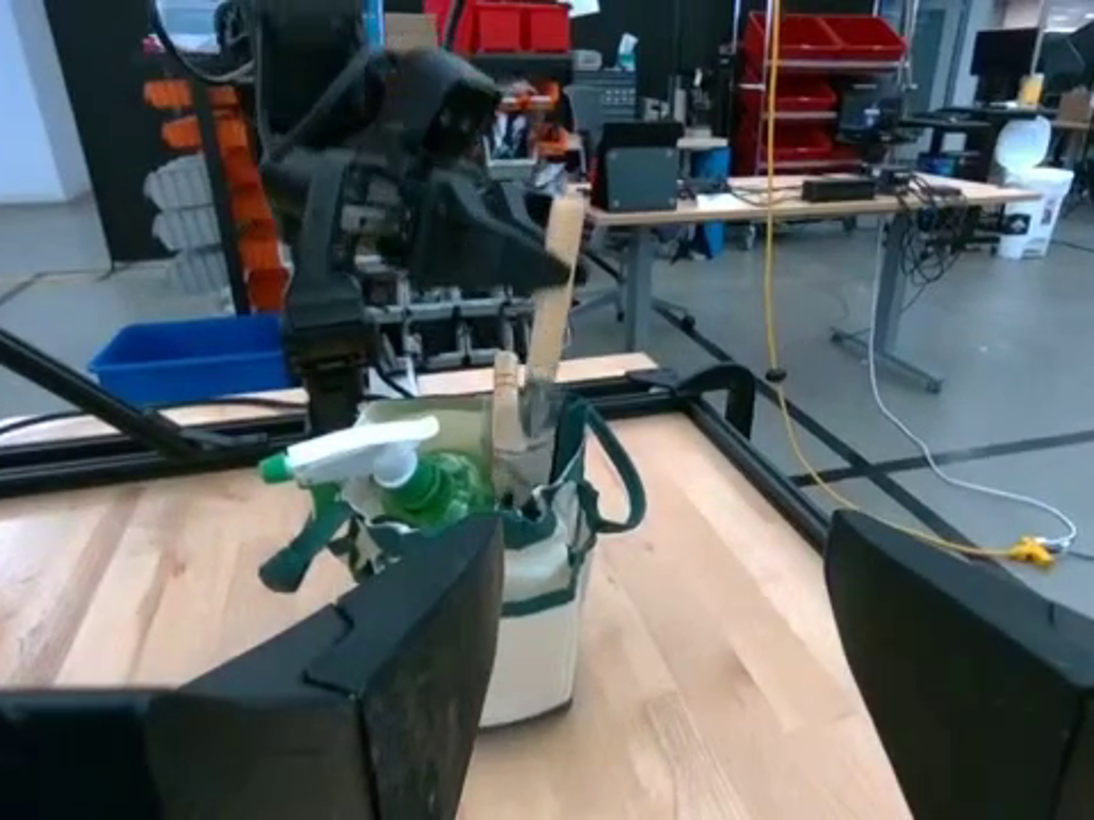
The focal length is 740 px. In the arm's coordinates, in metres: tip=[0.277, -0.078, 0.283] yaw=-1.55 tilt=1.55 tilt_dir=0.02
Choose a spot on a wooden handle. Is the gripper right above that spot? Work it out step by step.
Wooden handle: pixel (568, 208)
Spot straight below the gripper: below the picture
Offset right in the picture ≈ -0.021 m
Offset up in the picture ≈ 0.283 m
Picture right, in the arm's axes = (cos(yaw), sin(yaw)) = (cos(-1.55), sin(-1.55)) = (0.021, -1.000)
Picture up, in the arm's axes = (-sin(yaw), cos(yaw)) = (1.000, 0.021)
Move = offset right × picture right + offset up × picture up = -0.021 × (0.021, -1.000) + 0.283 × (1.000, 0.021) = (0.283, 0.027) m
Goal = tip + move = (0.277, -0.078) + (0.283, 0.027) = (0.560, -0.051) m
Length of the move = √(0.283² + 0.027²) = 0.284 m
Lined up (within 0.02 m)? 0.284 ≥ 0.02, so no
